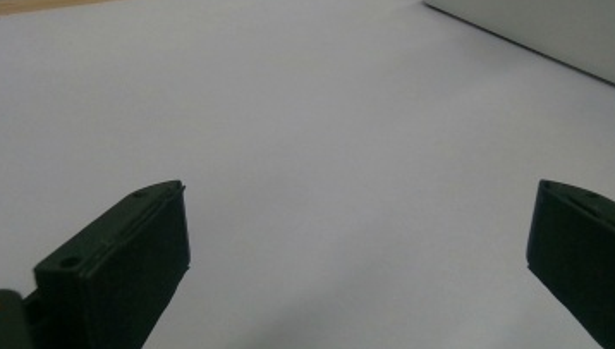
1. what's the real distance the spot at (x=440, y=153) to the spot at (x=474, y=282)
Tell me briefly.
approx 0.089 m
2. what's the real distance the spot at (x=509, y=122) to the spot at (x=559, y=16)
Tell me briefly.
approx 0.148 m
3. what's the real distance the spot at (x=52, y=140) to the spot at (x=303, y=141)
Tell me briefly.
approx 0.136 m
